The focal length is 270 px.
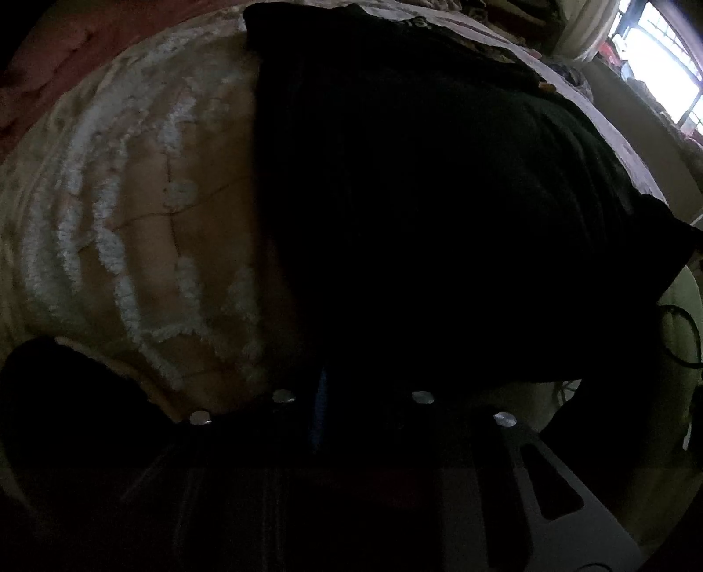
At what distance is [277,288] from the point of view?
11.0 centimetres

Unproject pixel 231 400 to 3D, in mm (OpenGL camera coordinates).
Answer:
(-53, -53, -102)

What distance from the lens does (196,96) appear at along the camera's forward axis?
121mm

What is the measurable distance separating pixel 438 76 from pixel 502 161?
8.8 cm

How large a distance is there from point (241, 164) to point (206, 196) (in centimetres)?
2.2

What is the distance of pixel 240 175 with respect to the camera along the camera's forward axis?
0.355ft

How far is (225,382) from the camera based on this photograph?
10.2 centimetres

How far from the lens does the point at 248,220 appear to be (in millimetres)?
106

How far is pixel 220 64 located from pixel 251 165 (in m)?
0.138

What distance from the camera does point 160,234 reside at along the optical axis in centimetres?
9.8

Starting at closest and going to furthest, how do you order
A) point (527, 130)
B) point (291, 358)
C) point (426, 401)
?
point (426, 401), point (291, 358), point (527, 130)

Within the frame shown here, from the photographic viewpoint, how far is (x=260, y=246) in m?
0.107

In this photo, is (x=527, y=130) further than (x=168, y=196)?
Yes

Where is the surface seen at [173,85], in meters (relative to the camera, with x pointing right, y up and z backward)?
(-0.136, 0.149, -0.132)

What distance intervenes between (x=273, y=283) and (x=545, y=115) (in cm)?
25.6

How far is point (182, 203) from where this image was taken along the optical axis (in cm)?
10.3

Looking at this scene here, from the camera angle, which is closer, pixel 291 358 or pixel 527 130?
pixel 291 358

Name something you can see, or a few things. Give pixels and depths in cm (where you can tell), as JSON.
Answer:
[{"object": "shirt", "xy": [439, 198], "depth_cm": 11.4}, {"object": "bright window", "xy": [659, 57]}]
